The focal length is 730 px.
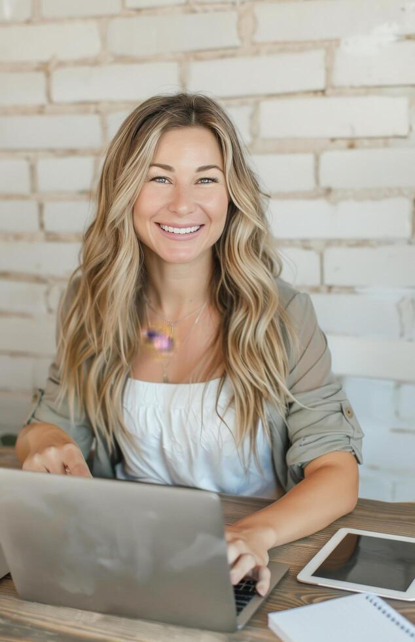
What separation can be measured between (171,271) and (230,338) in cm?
20

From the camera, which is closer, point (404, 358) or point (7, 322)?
point (404, 358)

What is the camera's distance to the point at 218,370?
57.3 inches

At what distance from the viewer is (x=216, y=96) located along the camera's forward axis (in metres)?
1.80

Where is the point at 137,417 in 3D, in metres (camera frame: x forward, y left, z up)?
(1.47, 0.14, -0.19)

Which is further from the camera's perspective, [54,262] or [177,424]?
[54,262]

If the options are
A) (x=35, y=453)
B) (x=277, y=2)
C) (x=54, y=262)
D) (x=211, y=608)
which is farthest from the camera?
(x=54, y=262)

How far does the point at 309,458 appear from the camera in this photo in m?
1.32

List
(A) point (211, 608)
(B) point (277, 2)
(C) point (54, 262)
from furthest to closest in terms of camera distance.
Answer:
(C) point (54, 262) → (B) point (277, 2) → (A) point (211, 608)

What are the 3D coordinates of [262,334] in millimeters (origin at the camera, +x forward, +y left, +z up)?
(1419, -107, -26)

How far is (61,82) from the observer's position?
194cm

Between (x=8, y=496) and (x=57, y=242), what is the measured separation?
1.24 metres

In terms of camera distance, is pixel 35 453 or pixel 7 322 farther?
pixel 7 322

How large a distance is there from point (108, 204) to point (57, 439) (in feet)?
1.55

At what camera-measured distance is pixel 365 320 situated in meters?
1.78

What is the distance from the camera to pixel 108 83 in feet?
6.22

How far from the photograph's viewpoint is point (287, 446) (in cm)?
144

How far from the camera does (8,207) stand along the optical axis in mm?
2053

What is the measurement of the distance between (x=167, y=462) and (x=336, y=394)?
37 centimetres

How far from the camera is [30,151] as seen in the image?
201 cm

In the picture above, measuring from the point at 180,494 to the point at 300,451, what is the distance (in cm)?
59

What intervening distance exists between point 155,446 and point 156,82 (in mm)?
930

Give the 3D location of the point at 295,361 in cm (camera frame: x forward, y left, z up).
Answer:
(142, -17, -8)
